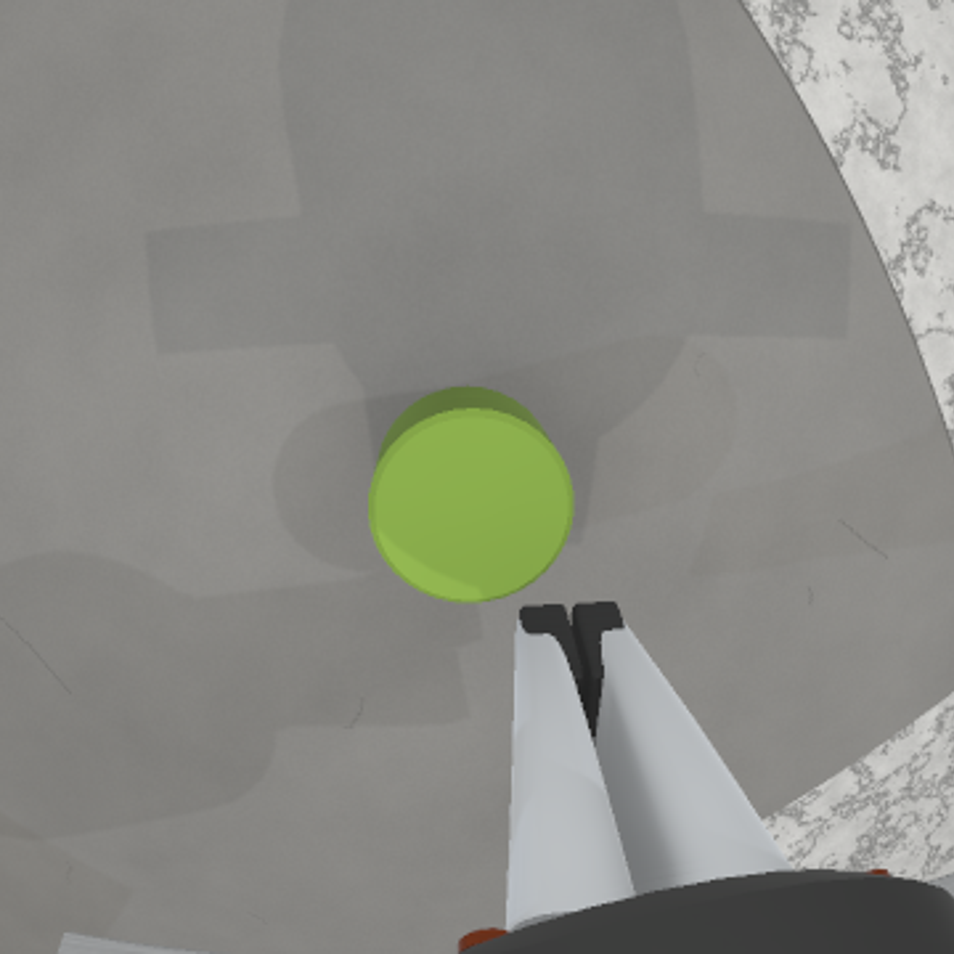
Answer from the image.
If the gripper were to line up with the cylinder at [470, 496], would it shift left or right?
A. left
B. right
A. left
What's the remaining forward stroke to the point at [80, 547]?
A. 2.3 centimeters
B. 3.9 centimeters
A. 2.3 centimeters
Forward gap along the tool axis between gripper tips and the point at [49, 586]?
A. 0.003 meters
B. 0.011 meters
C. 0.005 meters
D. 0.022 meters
D. 0.022 meters
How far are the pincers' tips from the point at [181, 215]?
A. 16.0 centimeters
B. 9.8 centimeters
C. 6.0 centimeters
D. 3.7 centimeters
B. 9.8 centimeters
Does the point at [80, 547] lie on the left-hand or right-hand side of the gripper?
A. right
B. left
B. left
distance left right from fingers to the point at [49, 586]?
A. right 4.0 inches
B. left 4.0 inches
B. left 4.0 inches
